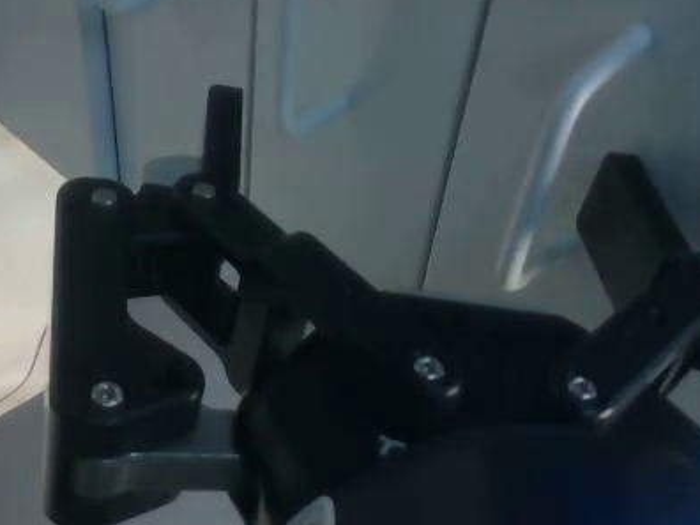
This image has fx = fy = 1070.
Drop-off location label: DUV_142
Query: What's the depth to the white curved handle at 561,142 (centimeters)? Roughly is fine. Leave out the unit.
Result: 23
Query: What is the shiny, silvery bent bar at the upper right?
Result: It is a handle on a grey panel.
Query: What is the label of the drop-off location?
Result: DUV_142
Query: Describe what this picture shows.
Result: Black jointed gripper parts held together with screws are seen in front of grey panels with metal handles.
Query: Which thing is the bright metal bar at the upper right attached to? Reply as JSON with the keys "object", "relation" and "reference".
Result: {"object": "metal bar", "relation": "on", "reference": "grey panel"}
